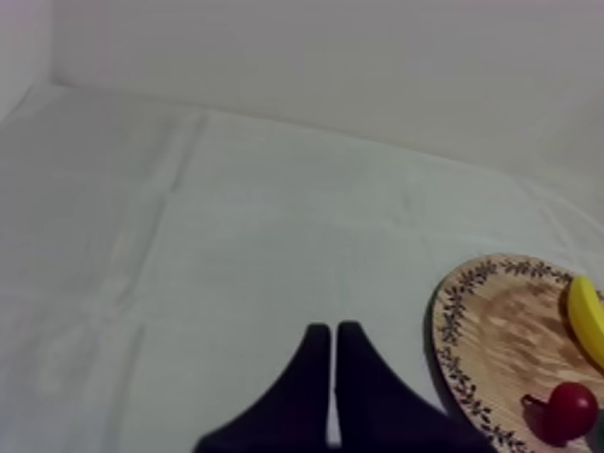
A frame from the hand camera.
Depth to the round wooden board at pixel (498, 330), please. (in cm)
Approximately 40.3 centimetres
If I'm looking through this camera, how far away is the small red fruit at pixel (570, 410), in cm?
Approximately 29.9 centimetres
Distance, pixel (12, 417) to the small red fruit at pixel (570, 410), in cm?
Approximately 40.2 centimetres
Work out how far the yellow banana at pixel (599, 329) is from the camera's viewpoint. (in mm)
Approximately 396 millimetres
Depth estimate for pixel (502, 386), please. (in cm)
Approximately 35.2 centimetres
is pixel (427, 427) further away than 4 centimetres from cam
Yes
